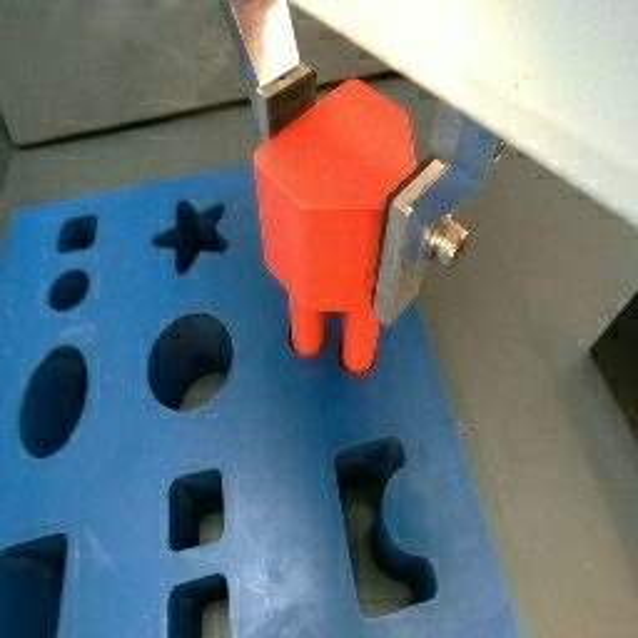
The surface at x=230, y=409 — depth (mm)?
approximately 185mm

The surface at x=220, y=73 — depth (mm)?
approximately 357mm

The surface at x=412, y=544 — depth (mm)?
approximately 157mm

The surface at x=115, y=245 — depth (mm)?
approximately 232mm

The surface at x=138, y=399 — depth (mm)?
approximately 188mm

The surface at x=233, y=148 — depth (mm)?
approximately 344mm

